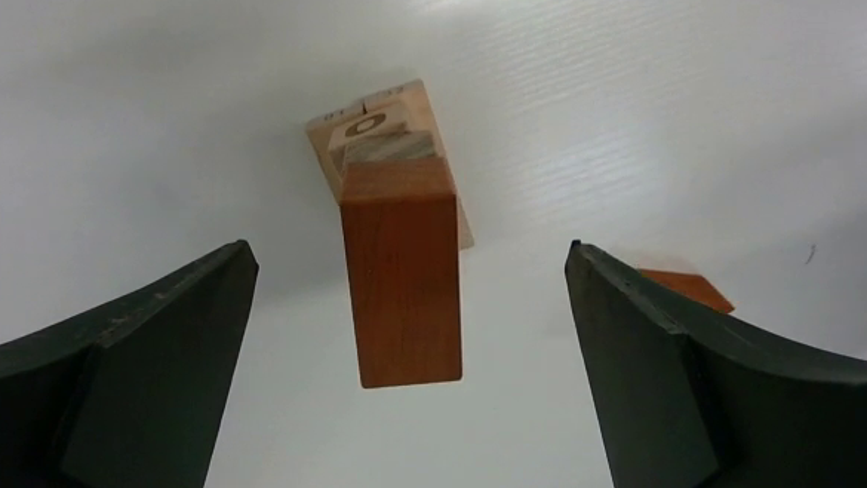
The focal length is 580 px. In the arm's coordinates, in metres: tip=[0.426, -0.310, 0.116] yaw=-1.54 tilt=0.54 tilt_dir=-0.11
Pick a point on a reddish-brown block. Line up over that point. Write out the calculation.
Reddish-brown block: at (396, 203)
Spot straight below the gripper: (407, 253)
Error right in the image ≈ -0.003 m
Error up in the image ≈ 0.013 m
Image right, in the arm's axes = (cos(yaw), sin(yaw)) = (cos(-1.54), sin(-1.54)) = (0.031, -1.000)
Image up, in the arm's axes = (-sin(yaw), cos(yaw)) = (1.000, 0.031)
Move = error right · image right + error up · image up = -0.003 · (0.031, -1.000) + 0.013 · (1.000, 0.031) = (0.013, 0.003) m
Target = tip + move = (0.426, -0.310) + (0.013, 0.003) = (0.439, -0.307) m
Distance to move = √(0.013² + 0.003²) = 0.013 m
Already lined up (within 0.02 m)? 0.013 < 0.02, so yes
